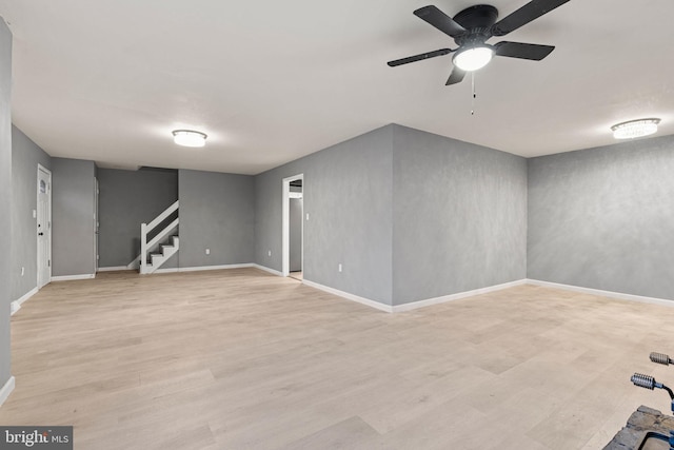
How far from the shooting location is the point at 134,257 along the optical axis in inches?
328

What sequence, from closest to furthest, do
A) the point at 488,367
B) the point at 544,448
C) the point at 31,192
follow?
the point at 544,448, the point at 488,367, the point at 31,192

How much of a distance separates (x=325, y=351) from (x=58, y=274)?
6643 mm

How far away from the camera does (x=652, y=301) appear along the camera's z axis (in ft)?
15.8

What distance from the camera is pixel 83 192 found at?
21.8ft

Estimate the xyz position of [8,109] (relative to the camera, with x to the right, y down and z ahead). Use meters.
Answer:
(-2.33, -0.82, 2.23)

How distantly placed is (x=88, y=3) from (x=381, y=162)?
334 cm

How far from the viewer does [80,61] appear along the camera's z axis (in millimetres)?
2621

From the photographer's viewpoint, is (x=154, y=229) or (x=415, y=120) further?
(x=154, y=229)

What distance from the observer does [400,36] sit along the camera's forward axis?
2.27m

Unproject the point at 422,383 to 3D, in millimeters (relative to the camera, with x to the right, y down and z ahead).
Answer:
(652, 1201, 2385)

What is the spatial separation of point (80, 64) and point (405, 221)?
12.6ft

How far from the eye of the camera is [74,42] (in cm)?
233

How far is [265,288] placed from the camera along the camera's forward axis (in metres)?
5.82

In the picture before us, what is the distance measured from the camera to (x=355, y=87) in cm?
312

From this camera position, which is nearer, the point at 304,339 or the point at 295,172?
the point at 304,339

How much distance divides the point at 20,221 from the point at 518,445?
6.46 meters

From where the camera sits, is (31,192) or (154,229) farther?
(154,229)

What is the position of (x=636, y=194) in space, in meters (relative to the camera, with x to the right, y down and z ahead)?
(4.80, -0.49, 5.02)

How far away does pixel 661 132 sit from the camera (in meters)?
4.57

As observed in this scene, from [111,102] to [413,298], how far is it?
445 centimetres

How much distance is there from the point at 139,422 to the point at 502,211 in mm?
6021

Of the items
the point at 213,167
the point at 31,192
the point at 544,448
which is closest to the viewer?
the point at 544,448
